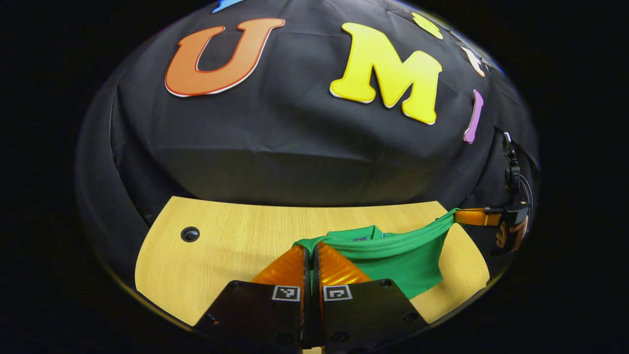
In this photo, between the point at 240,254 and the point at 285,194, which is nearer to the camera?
the point at 240,254

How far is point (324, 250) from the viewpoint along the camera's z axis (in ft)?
0.402

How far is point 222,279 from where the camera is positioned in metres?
0.200

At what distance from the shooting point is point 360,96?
299 millimetres

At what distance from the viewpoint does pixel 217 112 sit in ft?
0.897

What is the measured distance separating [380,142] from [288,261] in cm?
36.3

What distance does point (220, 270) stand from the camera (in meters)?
0.217

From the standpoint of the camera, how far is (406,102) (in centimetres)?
30.5

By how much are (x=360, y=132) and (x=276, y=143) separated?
7.73 inches

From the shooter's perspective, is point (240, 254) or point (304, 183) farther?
point (304, 183)

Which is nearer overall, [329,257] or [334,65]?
[329,257]

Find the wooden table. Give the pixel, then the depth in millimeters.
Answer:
(226, 241), 288 millimeters

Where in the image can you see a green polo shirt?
(393, 255)

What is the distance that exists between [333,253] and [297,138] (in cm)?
28.8

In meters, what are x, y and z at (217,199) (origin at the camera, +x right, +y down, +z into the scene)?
(-0.278, 0.068, 0.395)

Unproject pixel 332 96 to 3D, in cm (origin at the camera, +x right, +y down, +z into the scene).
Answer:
(4.3, -20.5, 29.7)

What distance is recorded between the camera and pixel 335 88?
0.942 feet

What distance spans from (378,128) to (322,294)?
0.380 m

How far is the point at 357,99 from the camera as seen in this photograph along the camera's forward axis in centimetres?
30.3
